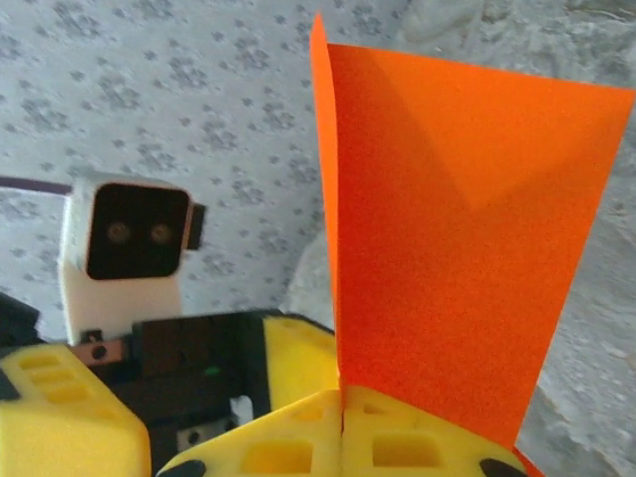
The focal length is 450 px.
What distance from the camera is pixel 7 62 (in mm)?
516

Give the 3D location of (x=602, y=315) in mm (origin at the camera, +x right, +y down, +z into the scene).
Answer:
(164, 45, 247)

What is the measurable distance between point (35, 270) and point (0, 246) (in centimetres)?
4.7

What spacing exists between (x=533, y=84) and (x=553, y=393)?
21.9cm

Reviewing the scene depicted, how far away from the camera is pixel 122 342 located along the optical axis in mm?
193

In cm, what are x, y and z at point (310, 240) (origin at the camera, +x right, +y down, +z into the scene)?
(-1.1, 0.4, 68.7)

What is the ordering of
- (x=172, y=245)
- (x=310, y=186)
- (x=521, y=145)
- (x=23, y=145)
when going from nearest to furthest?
(x=521, y=145), (x=172, y=245), (x=23, y=145), (x=310, y=186)

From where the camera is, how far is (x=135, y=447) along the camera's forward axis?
10.9cm

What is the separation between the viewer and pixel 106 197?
6.98 inches

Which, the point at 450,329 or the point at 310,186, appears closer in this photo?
the point at 450,329

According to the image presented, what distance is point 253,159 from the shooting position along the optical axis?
629mm

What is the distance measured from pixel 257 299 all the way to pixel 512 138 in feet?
1.999

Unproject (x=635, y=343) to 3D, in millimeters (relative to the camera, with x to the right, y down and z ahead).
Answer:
(170, 56, 228)

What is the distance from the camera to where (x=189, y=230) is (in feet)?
0.678

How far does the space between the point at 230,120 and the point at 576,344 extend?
1.621ft

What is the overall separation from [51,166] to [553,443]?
59.4cm

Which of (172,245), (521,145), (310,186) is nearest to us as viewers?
(521,145)

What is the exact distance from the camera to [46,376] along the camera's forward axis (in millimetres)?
128

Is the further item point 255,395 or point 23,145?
point 23,145

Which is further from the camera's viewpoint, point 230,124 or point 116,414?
point 230,124

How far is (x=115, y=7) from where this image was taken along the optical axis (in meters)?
0.532

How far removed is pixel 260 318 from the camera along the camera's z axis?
0.214m
